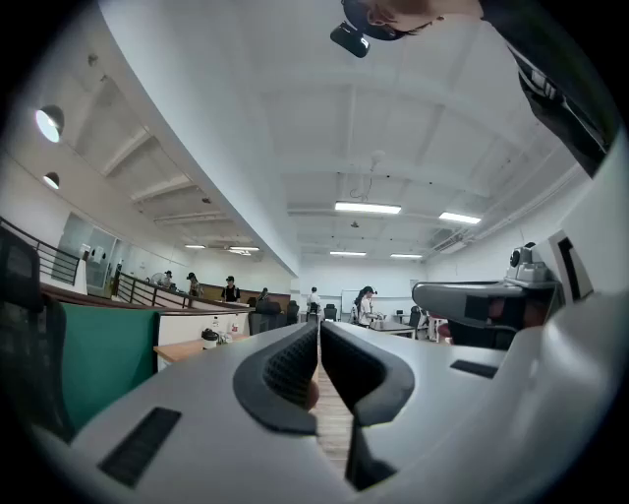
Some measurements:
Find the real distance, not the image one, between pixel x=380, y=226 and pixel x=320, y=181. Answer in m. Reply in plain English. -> From pixel x=380, y=226 to pixel x=320, y=181 it is 2.31 metres.
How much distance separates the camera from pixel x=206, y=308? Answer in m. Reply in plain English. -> From the viewpoint of this photo, pixel x=206, y=308 is 2.26 metres away.
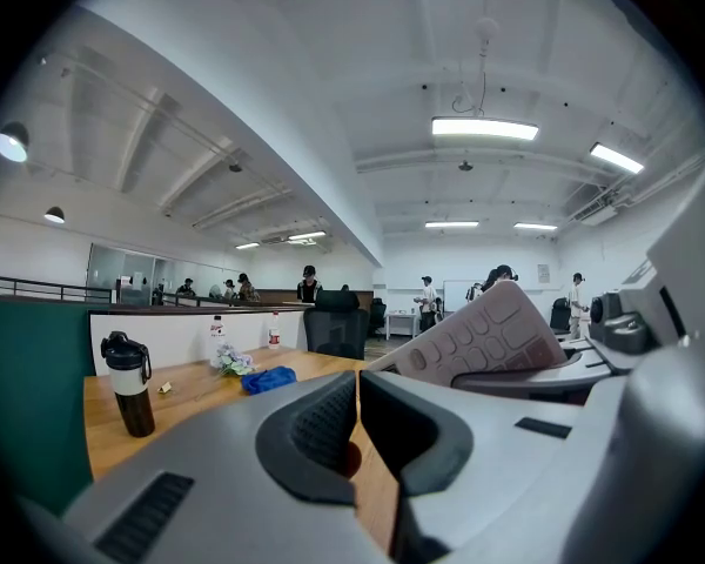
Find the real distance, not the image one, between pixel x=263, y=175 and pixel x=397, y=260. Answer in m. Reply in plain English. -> From pixel x=263, y=175 to pixel x=397, y=260 it is 3.75 metres.
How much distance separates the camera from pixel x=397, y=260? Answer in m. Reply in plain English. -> From the viewpoint of this photo, pixel x=397, y=260 is 4.78 metres away.
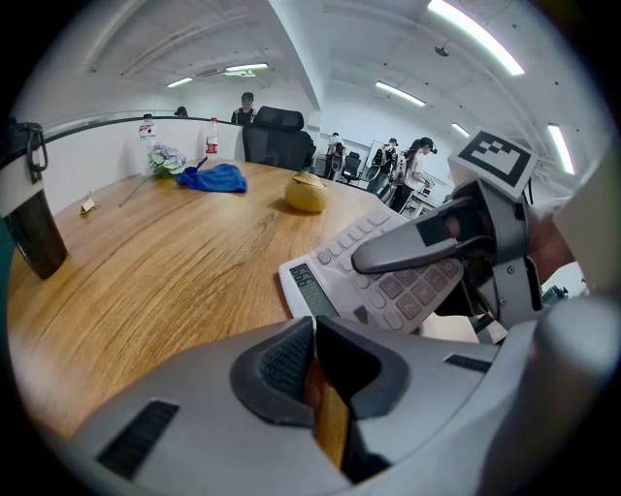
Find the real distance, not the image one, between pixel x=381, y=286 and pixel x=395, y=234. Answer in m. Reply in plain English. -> From pixel x=381, y=286 to pixel x=395, y=234 it is 0.05 metres.
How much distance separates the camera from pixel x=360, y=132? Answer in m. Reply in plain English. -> From the viewpoint of this photo, pixel x=360, y=132 is 3.37 metres away.
